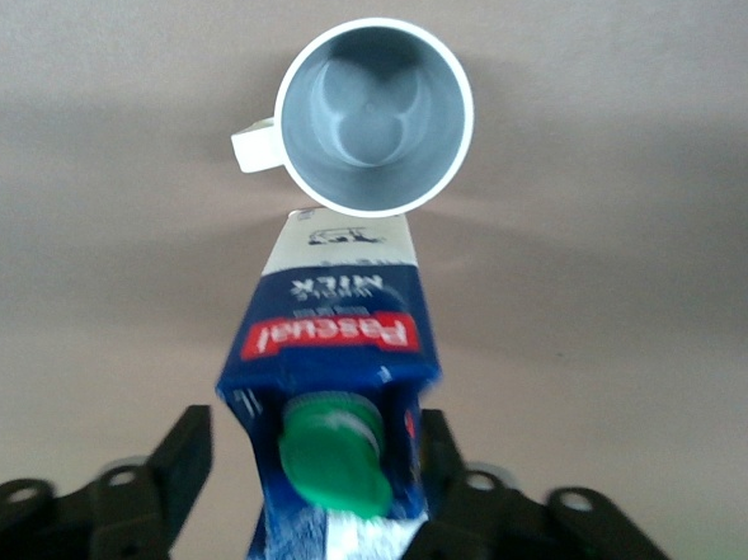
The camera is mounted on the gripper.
Which way and how far, on each of its three axes, should the hand travel to reach the cup @ 371,127? I need it in cm. Round it. Number only. Positive means left and up and forward. Answer: -3, 13, 14
Which way and how far, on each of its three axes, should the hand travel to reach the green cap @ 332,442? I need it in cm. Round it. Number only. Positive means left and up and forward. Answer: -1, 1, -3
